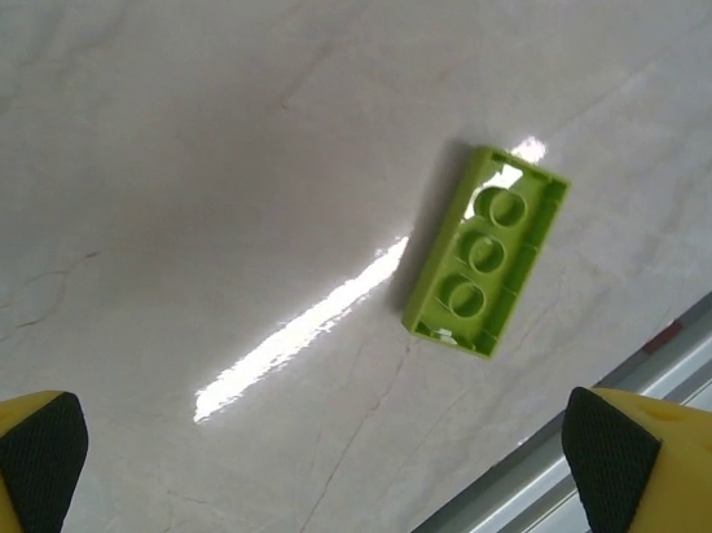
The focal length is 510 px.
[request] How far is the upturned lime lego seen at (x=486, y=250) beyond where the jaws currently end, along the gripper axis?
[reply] About 3 in
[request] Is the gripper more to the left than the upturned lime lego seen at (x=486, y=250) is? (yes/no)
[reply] Yes
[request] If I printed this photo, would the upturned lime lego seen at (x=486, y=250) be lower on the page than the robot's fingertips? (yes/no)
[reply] No
